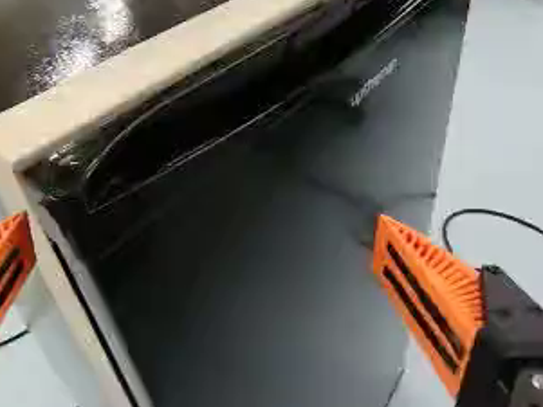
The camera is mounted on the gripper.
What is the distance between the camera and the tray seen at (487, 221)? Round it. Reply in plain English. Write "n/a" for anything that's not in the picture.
n/a

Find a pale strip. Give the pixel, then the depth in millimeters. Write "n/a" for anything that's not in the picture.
(170, 62), 213 millimeters

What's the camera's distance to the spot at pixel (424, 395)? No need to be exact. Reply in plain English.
The spot at pixel (424, 395) sits about 912 millimeters away.

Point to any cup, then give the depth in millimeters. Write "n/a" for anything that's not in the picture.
n/a

